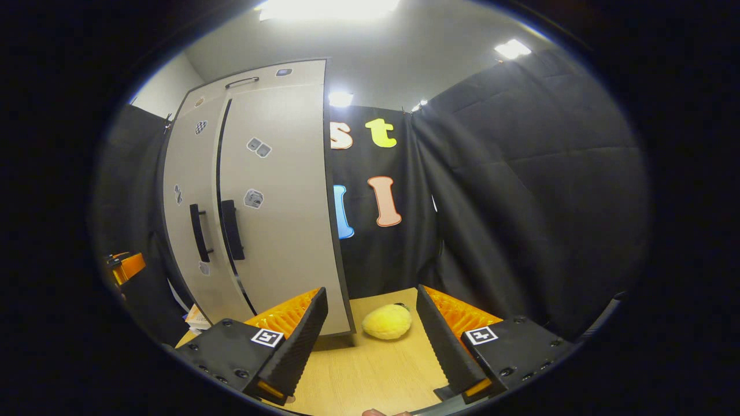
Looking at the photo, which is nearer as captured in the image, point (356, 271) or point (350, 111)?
point (356, 271)

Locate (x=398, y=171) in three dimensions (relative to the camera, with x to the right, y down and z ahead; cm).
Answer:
(17.3, -28.8, 110.2)

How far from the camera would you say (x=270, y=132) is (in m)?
0.316

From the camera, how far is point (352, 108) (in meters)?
1.069

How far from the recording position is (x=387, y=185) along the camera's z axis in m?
1.037

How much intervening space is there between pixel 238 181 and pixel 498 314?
1094 mm

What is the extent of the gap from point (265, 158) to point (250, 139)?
6.6 cm

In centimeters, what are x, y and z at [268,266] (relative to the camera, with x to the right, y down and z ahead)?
(-22.7, 13.7, 34.7)

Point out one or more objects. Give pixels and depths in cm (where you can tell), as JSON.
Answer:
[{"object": "wooden table", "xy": [370, 370]}, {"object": "cabinet", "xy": [277, 219], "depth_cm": 34.8}]

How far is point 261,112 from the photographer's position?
0.978 feet

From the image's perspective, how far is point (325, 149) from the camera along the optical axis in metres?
0.374

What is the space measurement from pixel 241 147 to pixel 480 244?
0.977 m

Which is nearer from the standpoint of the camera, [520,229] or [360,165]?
[520,229]

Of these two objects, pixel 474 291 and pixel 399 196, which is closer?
pixel 474 291

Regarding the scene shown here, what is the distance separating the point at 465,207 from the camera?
856mm

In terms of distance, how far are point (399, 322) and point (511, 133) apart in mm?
969

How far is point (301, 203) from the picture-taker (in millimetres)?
366

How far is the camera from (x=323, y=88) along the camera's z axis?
35.2 centimetres
